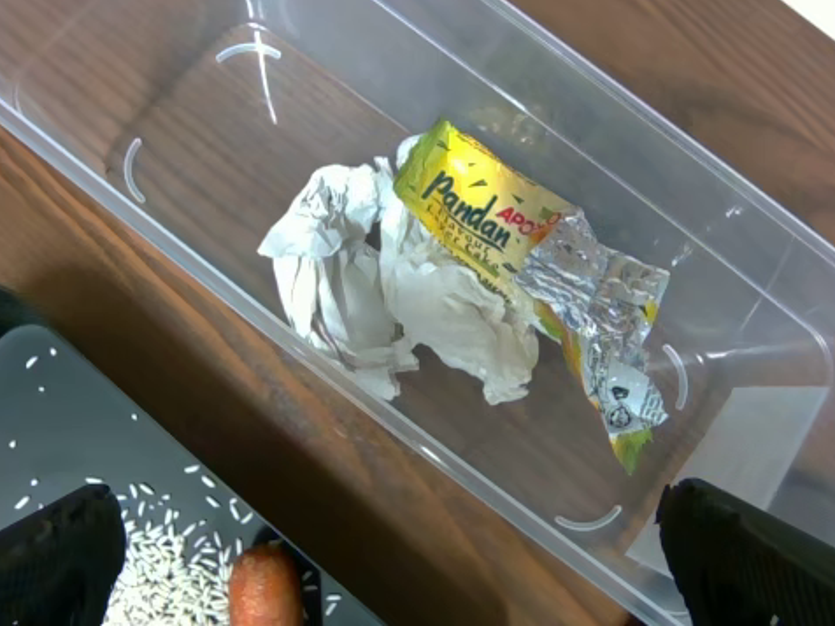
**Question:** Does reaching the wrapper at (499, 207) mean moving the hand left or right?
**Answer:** Right

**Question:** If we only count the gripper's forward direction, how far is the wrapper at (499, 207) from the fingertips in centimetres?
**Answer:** ~16.4 centimetres

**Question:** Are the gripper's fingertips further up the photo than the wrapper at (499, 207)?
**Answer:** No

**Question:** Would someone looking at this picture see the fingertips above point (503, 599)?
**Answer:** Yes

